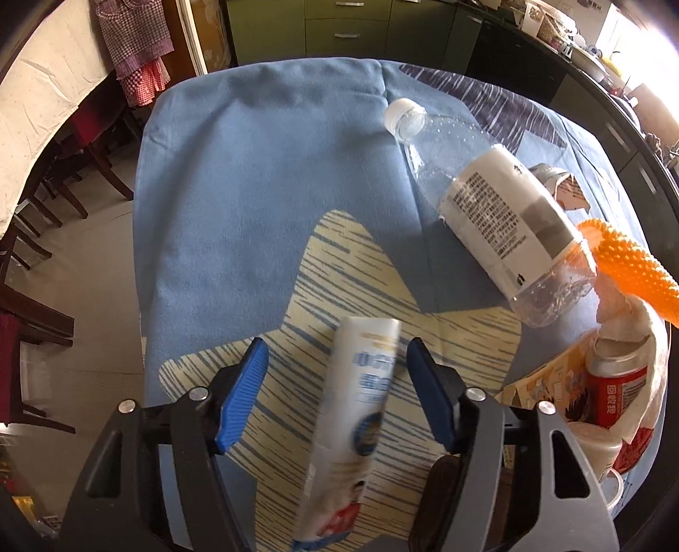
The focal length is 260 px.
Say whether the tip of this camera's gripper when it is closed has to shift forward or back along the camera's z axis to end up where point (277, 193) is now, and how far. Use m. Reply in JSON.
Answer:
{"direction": "forward", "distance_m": 0.031}

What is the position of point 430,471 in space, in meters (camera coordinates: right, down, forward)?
(0.049, 0.101, 0.103)

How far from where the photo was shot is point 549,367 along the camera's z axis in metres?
0.110

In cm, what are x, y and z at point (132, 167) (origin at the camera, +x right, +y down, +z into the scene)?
(-126.6, -68.3, 113.6)

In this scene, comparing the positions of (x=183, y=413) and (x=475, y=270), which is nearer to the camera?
(x=183, y=413)

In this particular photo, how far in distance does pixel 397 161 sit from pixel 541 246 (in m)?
0.118

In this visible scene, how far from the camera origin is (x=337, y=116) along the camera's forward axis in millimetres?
190

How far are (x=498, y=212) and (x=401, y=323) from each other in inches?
3.03

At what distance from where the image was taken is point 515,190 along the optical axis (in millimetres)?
103

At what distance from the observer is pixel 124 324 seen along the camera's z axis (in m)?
0.836

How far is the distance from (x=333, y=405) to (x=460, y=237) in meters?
0.113

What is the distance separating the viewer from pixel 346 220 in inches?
6.06

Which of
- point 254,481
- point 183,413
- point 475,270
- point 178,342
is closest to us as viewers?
point 183,413

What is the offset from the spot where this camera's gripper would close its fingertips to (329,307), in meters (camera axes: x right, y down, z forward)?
(-0.004, -0.019, 0.004)

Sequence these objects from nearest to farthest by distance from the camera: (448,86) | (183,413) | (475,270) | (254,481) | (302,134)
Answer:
(183,413) → (254,481) → (475,270) → (302,134) → (448,86)

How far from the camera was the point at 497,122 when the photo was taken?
0.665 ft

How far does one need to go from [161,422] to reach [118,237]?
4.643 feet

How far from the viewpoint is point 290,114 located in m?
0.192

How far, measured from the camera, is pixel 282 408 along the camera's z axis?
0.116 metres

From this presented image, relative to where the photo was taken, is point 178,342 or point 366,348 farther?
point 178,342

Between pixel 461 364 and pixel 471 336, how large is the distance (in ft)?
0.054

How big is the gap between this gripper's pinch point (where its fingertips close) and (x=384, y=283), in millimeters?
42

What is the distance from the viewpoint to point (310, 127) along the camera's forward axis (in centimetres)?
18.5

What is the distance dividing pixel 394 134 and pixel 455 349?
0.155m

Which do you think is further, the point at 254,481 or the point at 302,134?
the point at 302,134

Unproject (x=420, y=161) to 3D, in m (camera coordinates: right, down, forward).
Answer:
(0.054, -0.075, 0.151)

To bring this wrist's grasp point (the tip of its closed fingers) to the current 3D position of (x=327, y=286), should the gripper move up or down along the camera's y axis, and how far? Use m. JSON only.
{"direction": "up", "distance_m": 0.030}
